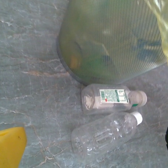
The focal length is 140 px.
Along the approach vector, what's the offset from the TCP to the green-and-white label seen at (109, 98)?
17.1 centimeters
Which way is the green-and-white label seen at (109, 98), left or right of the gripper jaws?
right
What is the projected distance from the fingertips to the white cap seen at (137, 117) along the approach direction?
18.3 centimeters
which way to nudge the arm for the white cap seen at (137, 117), left or right
right
